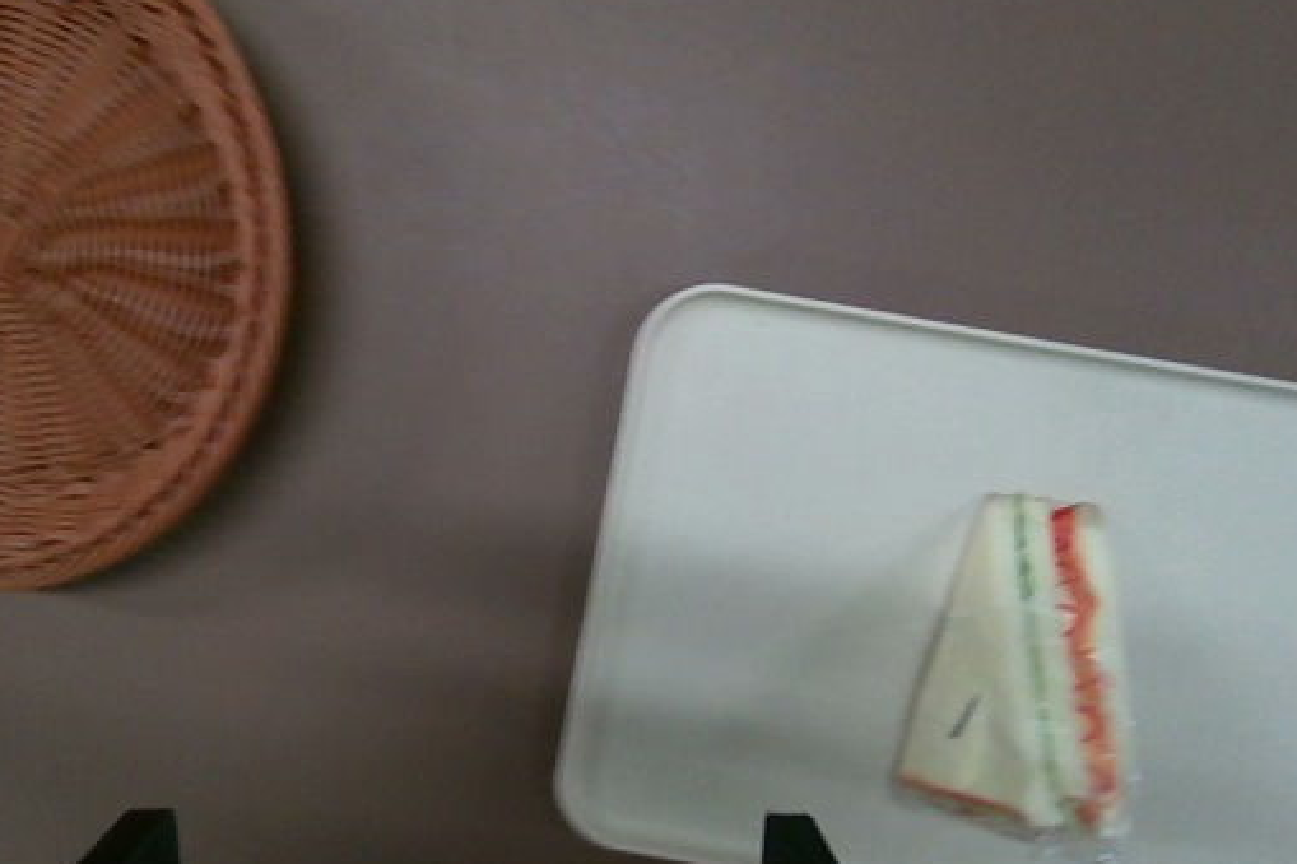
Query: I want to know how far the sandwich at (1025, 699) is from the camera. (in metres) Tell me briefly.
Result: In this image, the depth of the sandwich at (1025, 699) is roughly 0.371 metres.
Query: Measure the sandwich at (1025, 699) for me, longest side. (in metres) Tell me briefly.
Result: At full length, the sandwich at (1025, 699) measures close to 0.137 metres.
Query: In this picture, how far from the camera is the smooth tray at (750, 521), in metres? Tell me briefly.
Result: In camera coordinates, the smooth tray at (750, 521) has a depth of 0.442 metres.
